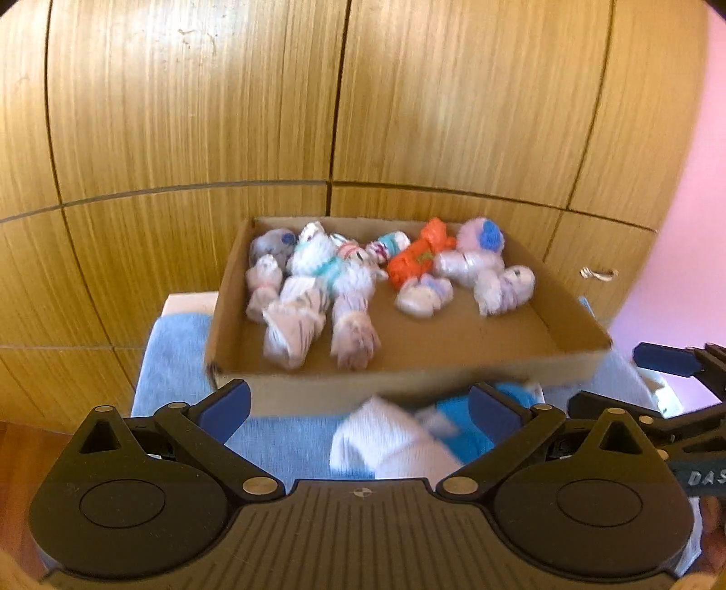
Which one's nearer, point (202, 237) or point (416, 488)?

I'd say point (416, 488).

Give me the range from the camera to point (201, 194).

Around 32.3 cm.

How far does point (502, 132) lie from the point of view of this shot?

Maybe 33.8 cm.

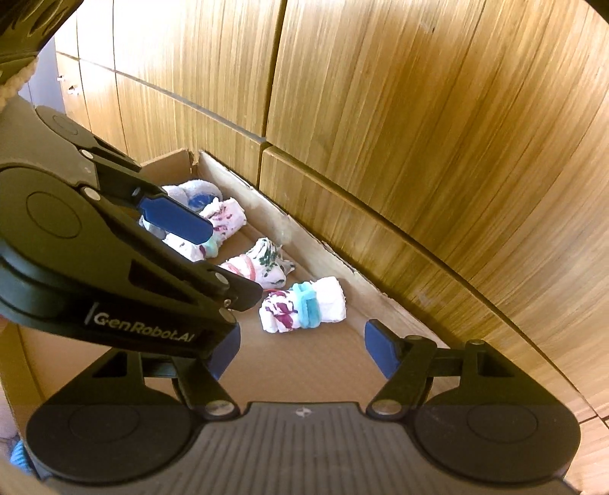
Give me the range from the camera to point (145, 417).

Around 4.8 cm.

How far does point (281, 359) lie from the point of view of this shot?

Maybe 19.9 cm.

